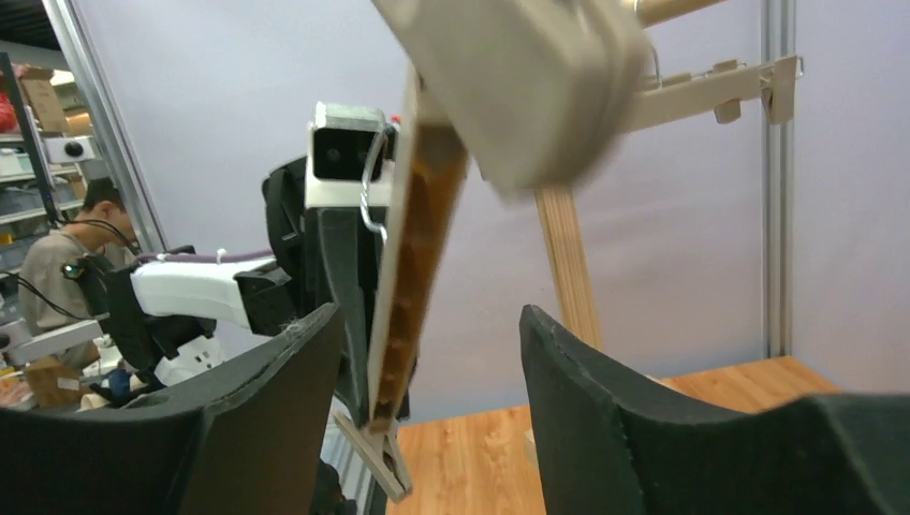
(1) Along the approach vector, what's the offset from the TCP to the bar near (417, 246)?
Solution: 1.4 cm.
